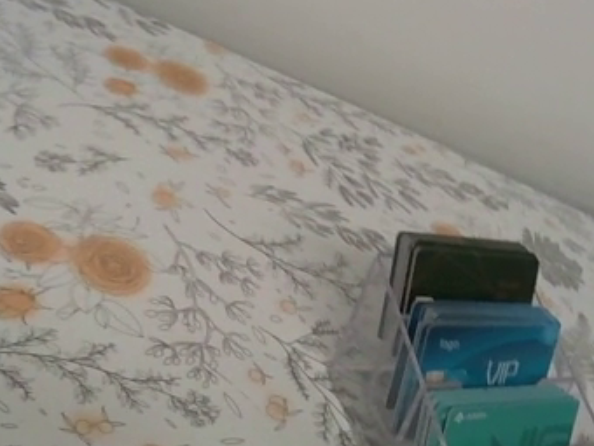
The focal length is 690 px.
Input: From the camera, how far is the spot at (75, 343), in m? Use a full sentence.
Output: The distance from the camera to the spot at (75, 343) is 0.294m.
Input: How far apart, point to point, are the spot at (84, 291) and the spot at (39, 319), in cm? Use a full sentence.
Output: The straight-line distance between the spot at (84, 291) and the spot at (39, 319) is 2.8cm.
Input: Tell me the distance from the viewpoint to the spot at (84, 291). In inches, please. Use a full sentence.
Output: The distance from the camera to the spot at (84, 291) is 12.5in.
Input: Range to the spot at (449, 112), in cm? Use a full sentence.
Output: The depth of the spot at (449, 112) is 65.3cm.
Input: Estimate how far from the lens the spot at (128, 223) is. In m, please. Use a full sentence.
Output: In camera coordinates, the spot at (128, 223) has a depth of 0.364m.
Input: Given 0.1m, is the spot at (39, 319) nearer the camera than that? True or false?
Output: false
